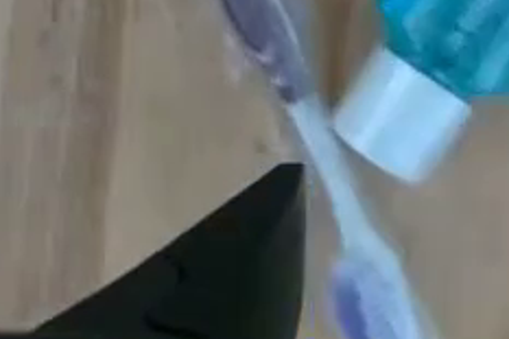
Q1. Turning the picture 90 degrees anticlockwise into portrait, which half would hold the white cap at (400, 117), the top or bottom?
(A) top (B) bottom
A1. A

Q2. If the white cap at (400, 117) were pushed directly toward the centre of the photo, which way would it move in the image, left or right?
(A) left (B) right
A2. A

